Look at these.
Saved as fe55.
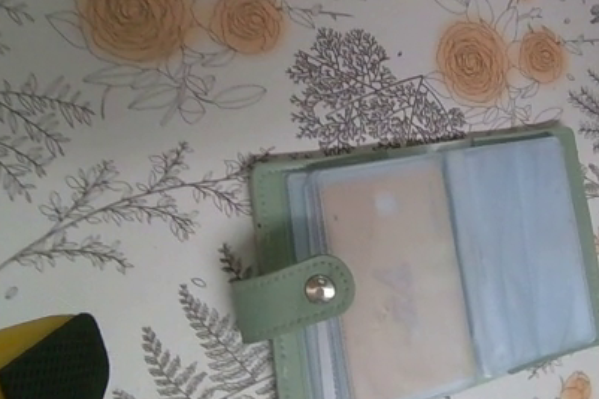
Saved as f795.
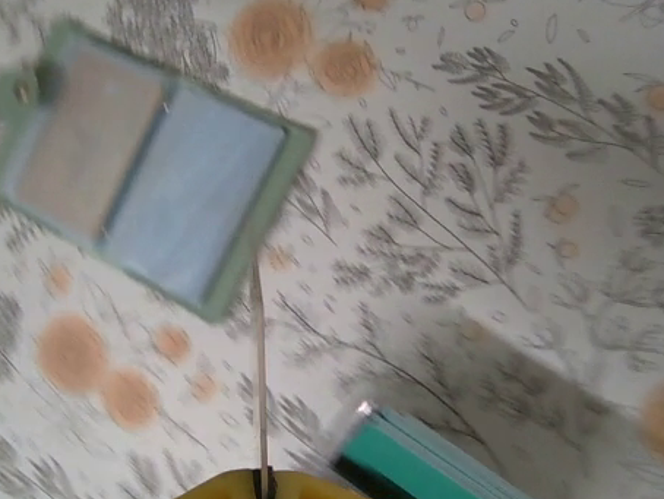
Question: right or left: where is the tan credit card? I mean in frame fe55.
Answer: right

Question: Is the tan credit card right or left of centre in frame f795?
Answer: left

